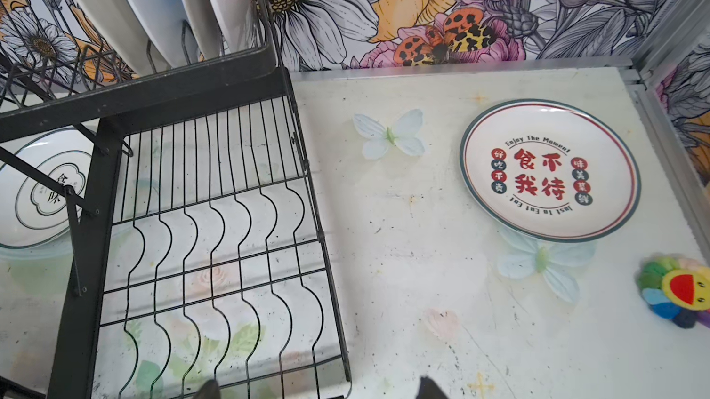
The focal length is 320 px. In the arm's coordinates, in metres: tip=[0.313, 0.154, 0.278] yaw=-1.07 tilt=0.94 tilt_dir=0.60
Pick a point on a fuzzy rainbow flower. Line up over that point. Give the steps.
Fuzzy rainbow flower: at (689, 291)
Spot straight below the gripper: (348, 390)
Offset right in the picture ≈ 0.349 m
Offset up in the picture ≈ 0.080 m
Picture right, in the arm's axes = (cos(yaw), sin(yaw)) = (cos(-1.07), sin(-1.07)) = (0.480, -0.877)
Picture up, in the arm's axes = (-sin(yaw), cos(yaw)) = (0.877, 0.480)
Move = offset right * picture right + offset up * picture up = 0.349 * (0.480, -0.877) + 0.080 * (0.877, 0.480) = (0.238, -0.268) m
Goal = tip + move = (0.313, 0.154) + (0.238, -0.268) = (0.551, -0.114) m
Distance to move = sqrt(0.238^2 + (-0.268)^2) = 0.358 m
Lined up already (within 0.02 m)? 0.358 >= 0.02, so no
